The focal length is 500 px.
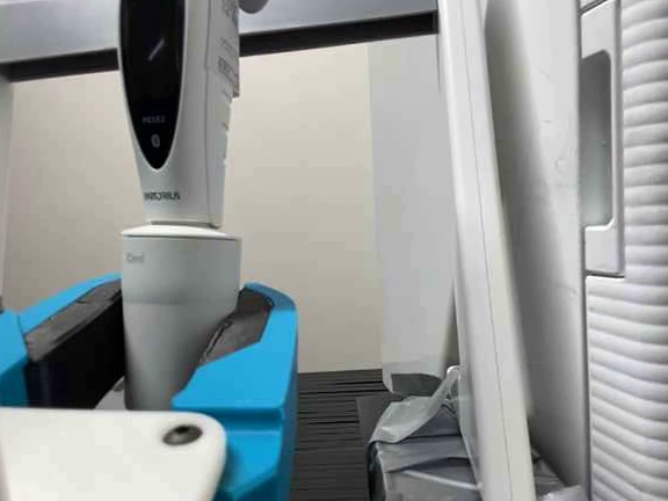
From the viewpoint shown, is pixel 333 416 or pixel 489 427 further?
pixel 333 416

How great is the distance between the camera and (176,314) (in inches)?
4.28

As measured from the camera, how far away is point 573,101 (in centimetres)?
22.5

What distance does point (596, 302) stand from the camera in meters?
0.218

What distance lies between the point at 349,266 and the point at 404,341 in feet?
1.546

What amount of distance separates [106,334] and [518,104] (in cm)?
23.3

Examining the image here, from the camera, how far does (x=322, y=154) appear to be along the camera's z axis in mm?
953

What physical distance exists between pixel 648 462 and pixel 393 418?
130 mm

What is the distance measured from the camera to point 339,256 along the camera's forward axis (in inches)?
37.86

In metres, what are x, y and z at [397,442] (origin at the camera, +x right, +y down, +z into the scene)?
(0.033, 0.101, 0.267)

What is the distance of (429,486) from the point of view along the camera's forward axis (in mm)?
229

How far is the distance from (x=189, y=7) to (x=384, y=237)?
0.460m

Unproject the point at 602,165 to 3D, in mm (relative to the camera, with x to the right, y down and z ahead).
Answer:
(112, -36, 210)

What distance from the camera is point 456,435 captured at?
26.5cm

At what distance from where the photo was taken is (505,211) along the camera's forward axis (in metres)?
0.285

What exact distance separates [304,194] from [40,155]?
19.50 inches

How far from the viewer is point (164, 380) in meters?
0.111

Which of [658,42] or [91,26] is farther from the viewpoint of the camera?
[91,26]

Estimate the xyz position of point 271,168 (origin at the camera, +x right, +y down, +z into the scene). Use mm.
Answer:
(-118, -157, 968)

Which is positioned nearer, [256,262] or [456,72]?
[456,72]

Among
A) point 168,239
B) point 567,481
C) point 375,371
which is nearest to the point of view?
point 168,239

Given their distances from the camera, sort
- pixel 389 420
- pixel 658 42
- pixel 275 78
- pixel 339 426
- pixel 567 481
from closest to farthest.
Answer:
1. pixel 658 42
2. pixel 567 481
3. pixel 389 420
4. pixel 339 426
5. pixel 275 78

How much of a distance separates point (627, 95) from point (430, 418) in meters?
0.188
